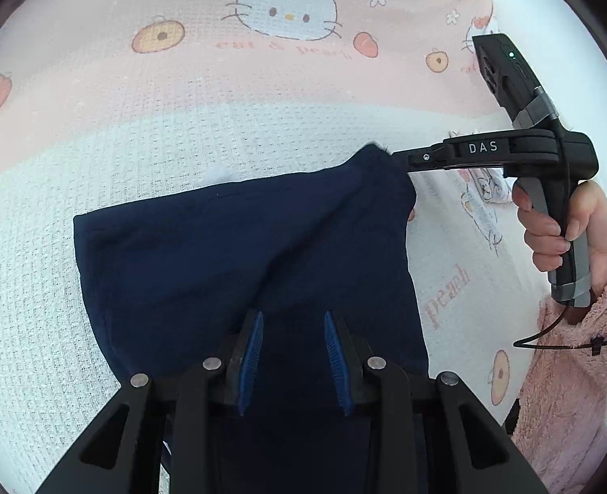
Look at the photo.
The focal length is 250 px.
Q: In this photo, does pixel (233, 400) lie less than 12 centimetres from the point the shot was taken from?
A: Yes.
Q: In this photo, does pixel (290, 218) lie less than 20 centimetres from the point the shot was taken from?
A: Yes.
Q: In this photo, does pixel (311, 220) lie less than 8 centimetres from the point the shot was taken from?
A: No.
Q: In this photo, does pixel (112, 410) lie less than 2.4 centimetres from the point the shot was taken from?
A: No.
